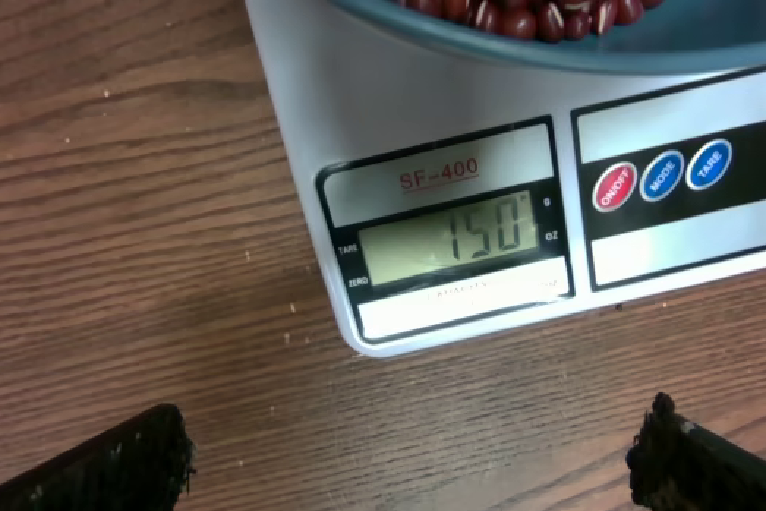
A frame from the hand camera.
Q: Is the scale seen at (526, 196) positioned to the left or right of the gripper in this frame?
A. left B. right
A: B
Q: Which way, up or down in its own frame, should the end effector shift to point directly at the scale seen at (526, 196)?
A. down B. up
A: B
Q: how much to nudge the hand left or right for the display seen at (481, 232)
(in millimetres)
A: 18 mm to the right
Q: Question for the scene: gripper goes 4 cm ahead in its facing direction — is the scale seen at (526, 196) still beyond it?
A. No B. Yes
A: B
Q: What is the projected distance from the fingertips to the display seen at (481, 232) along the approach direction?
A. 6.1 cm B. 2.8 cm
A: A
